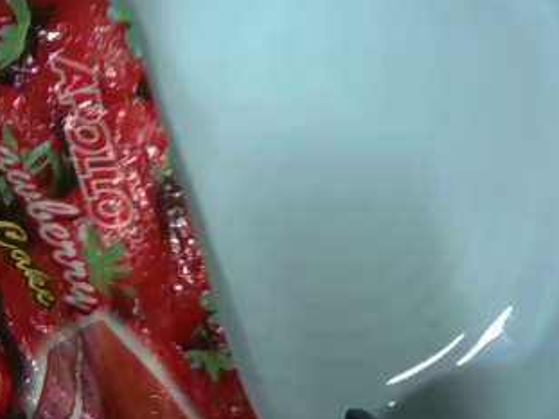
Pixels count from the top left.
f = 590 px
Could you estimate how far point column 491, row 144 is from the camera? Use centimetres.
Around 16.5 cm.

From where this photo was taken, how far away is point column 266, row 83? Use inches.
5.6 in.

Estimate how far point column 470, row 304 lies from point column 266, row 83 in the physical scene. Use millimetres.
Around 80 mm, point to point.

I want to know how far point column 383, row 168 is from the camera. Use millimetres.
154 mm, roughly.

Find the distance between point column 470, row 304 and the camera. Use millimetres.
It's about 164 mm away.

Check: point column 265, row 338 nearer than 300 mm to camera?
yep

